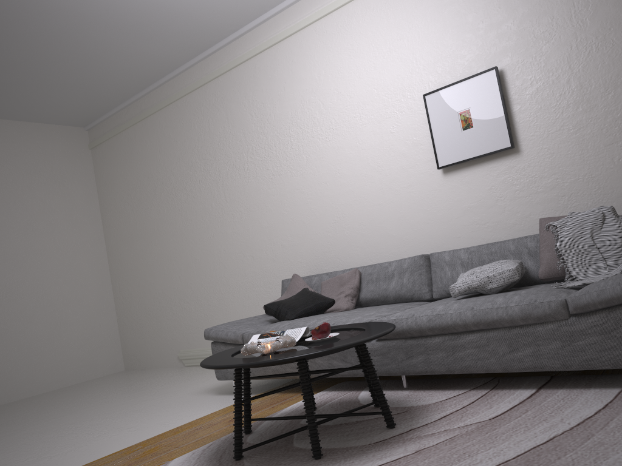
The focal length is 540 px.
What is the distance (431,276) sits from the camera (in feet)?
12.4

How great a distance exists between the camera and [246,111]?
17.3 ft

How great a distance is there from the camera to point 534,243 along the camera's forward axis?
10.9 feet

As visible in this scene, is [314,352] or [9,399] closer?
[314,352]

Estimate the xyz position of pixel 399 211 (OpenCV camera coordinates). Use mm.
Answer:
(531, -176, 4276)

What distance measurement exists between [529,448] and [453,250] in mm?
1940

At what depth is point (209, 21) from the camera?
4.93 meters

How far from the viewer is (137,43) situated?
5103 mm

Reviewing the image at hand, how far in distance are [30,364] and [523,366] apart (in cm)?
560

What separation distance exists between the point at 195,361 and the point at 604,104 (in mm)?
4685

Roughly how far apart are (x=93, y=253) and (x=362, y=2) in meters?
4.64

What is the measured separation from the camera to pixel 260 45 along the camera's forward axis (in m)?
5.07

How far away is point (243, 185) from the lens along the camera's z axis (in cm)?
535

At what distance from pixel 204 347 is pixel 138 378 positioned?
767 mm

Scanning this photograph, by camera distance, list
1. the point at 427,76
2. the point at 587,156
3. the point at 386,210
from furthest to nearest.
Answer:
1. the point at 386,210
2. the point at 427,76
3. the point at 587,156

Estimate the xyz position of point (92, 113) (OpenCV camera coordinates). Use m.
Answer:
(-2.97, -1.48, 6.65)

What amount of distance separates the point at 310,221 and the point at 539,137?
6.87 ft

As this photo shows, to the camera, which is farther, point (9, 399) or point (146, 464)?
point (9, 399)

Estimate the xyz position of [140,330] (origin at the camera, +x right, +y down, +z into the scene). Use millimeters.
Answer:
(-2359, 1191, 6617)

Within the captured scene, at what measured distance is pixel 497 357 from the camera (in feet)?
8.70

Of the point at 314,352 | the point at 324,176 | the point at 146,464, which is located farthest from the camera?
the point at 324,176

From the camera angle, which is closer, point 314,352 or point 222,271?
point 314,352

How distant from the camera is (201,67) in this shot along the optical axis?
18.5ft
